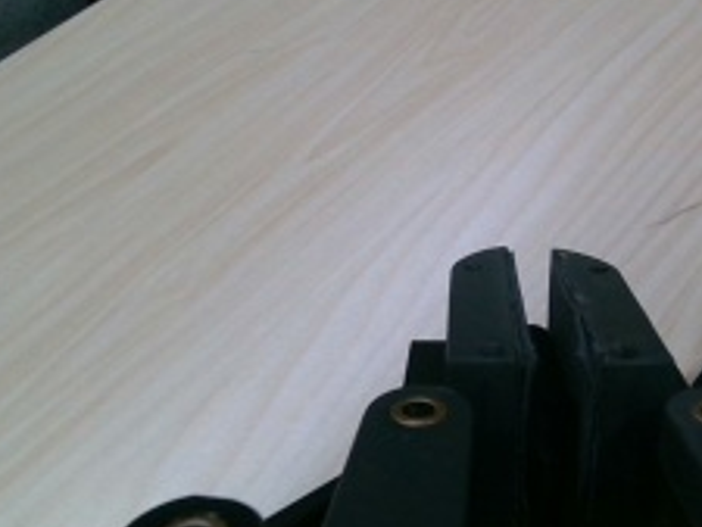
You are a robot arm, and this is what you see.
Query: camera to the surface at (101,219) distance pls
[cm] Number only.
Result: 30.8
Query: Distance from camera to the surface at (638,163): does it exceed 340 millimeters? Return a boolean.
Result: false
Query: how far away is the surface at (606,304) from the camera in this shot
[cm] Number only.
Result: 8.8
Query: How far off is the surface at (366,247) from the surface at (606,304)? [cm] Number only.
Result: 18.5
